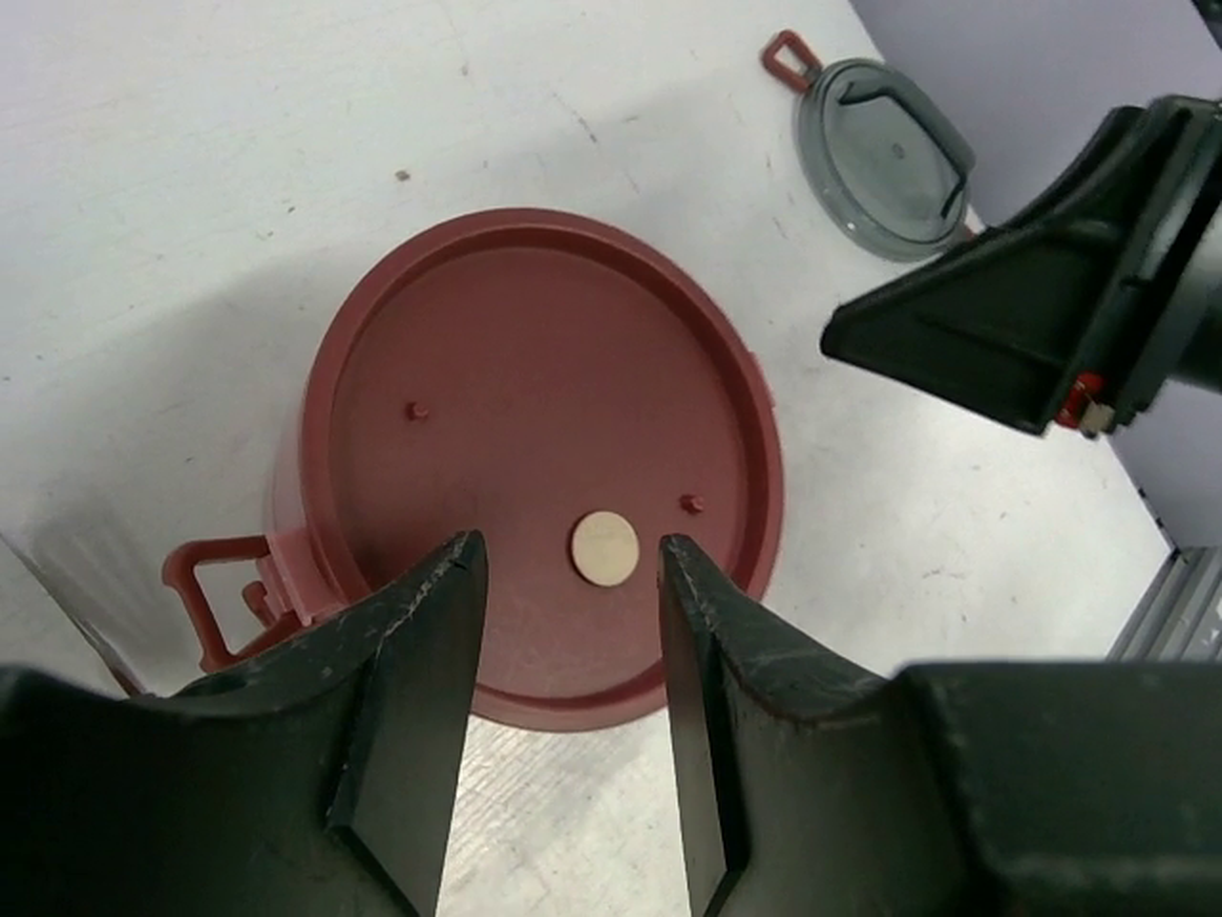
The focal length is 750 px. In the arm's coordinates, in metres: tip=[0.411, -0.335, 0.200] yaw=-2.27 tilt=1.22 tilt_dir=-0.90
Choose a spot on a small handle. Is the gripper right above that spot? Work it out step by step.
Small handle: pixel (799, 81)
Going straight down, the gripper lands at: (377, 617)
Error right in the image ≈ 0.233 m
Error up in the image ≈ 0.349 m
Image right, in the arm's axes = (cos(yaw), sin(yaw)) = (cos(-2.27), sin(-2.27)) = (-0.644, -0.765)
Image up, in the arm's axes = (-sin(yaw), cos(yaw)) = (0.765, -0.644)
Move = error right × image right + error up × image up = 0.233 × (-0.644, -0.765) + 0.349 × (0.765, -0.644) = (0.117, -0.403) m
Target = tip + move = (0.411, -0.335) + (0.117, -0.403) = (0.528, -0.738) m
Distance to move = √(0.117² + (-0.403)²) = 0.420 m
Lined up (within 0.02 m)? 0.420 ≥ 0.02, so no
